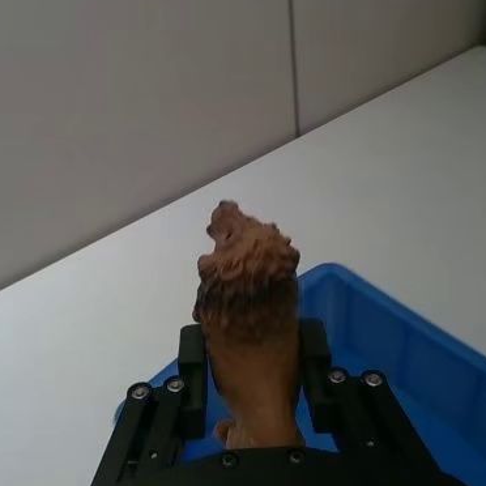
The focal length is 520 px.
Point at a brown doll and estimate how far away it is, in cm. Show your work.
Location: (246, 299)
Opposite edges: (203, 325), (297, 323)
Apparent size = √((297 - 203)² + (325 - 323)²) = 94 px
True size ≈ 2.9 cm
Distance from the camera = focal length · true size / apparent size = 520 · 2.9 / 94 = 16.0 cm
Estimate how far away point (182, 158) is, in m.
0.559
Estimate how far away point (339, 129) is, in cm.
65.2
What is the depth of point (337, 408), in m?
0.143
